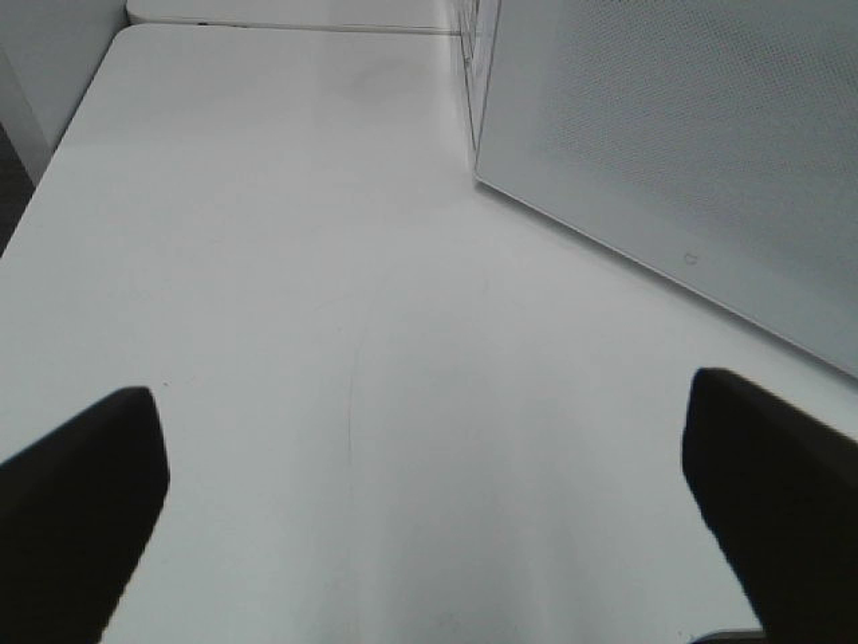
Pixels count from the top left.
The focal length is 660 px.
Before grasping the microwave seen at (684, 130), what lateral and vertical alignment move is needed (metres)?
Translate 0.154 m right and 0.023 m up.

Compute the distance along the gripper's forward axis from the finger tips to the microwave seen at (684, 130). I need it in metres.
About 0.291 m along the axis.

